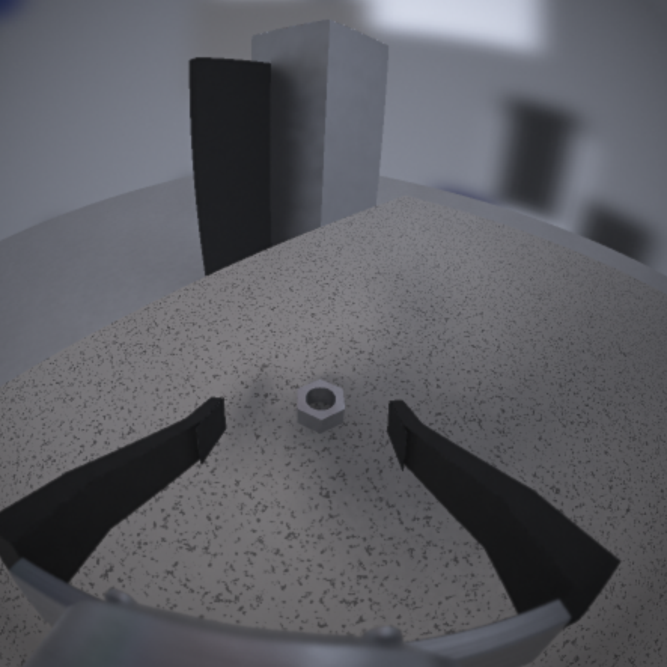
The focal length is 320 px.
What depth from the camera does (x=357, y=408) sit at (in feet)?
0.626

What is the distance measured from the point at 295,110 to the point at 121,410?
148.6cm

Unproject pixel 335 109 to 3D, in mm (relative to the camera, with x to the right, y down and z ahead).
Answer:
(16, -977, 1178)

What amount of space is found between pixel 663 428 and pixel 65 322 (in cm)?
203.9

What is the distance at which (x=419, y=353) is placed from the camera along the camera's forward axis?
0.767 ft

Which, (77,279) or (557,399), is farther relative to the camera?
(77,279)

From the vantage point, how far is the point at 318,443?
170mm

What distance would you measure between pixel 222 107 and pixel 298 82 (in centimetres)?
36.5

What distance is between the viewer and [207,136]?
43.27 inches

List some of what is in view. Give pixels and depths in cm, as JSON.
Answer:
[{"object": "nut", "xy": [324, 396], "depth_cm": 18.9}]

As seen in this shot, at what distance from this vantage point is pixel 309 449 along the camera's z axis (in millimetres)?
166

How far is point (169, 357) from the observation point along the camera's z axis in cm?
21.0

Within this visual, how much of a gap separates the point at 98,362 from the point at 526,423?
0.302m

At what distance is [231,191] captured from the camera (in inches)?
53.15

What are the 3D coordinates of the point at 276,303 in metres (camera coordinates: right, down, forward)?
(-0.049, -0.026, 0.274)

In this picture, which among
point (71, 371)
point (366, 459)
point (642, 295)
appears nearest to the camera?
point (366, 459)

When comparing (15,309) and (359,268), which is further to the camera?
(15,309)

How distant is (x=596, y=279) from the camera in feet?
1.237
